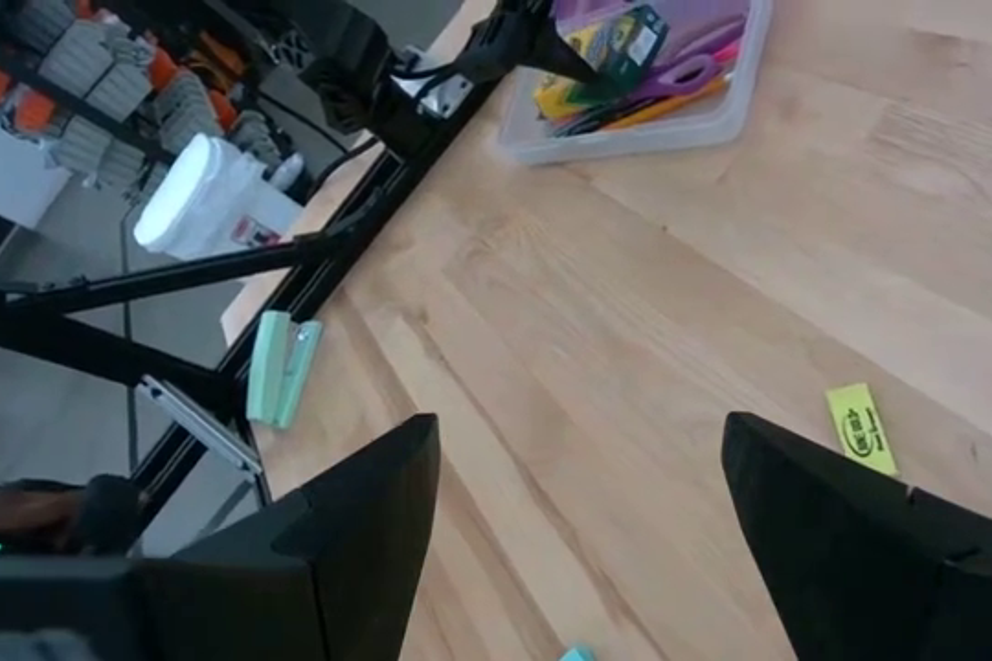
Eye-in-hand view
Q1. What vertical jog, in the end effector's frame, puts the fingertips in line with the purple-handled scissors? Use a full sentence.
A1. According to the wrist camera, the purple-handled scissors sit relative to the claw's center line at 8.5 centimetres up.

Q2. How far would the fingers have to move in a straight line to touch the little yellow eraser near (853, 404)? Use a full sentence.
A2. The distance from the fingertips to the little yellow eraser near (853, 404) is 24.9 centimetres.

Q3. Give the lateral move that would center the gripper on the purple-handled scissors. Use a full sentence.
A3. The off-center distance of the purple-handled scissors from the gripper centerline is 11.0 centimetres right.

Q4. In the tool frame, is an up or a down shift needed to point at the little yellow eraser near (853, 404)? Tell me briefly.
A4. Go down.

